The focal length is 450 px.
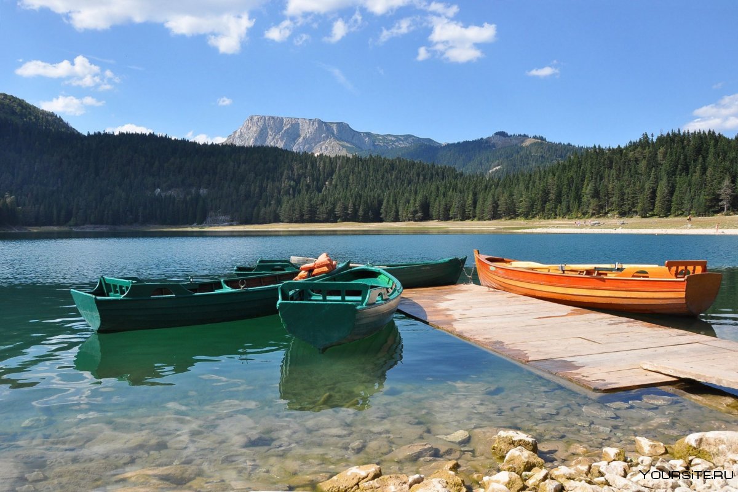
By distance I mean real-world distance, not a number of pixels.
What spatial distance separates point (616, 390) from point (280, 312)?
7.76 metres

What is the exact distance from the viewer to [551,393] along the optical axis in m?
9.48

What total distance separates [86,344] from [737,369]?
17601mm

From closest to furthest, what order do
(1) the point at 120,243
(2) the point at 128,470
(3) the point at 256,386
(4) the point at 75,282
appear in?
(2) the point at 128,470, (3) the point at 256,386, (4) the point at 75,282, (1) the point at 120,243

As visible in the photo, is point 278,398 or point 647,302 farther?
point 647,302

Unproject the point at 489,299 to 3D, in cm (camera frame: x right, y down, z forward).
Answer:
(525, 235, 1978)

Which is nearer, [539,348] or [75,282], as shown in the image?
[539,348]

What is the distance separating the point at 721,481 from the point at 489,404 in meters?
3.99

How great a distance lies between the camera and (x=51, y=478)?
658 cm

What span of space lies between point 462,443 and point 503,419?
1379 mm

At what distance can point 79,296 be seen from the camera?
15.0 meters

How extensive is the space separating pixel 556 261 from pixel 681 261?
73.8 feet

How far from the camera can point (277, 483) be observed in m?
6.38

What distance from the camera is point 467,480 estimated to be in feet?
20.6

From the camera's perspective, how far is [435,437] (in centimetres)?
763

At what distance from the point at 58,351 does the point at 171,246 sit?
61384mm

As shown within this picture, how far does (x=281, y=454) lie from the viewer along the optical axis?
23.7ft

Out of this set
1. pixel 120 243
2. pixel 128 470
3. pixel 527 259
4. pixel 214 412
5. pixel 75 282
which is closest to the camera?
pixel 128 470

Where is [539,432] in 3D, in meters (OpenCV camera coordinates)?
(2.91, 3.19, 7.74)

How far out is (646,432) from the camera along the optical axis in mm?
7637

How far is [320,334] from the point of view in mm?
11953

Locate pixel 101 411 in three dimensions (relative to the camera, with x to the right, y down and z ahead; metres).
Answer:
(-5.39, 3.32, 9.10)

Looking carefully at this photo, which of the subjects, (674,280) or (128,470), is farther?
(674,280)
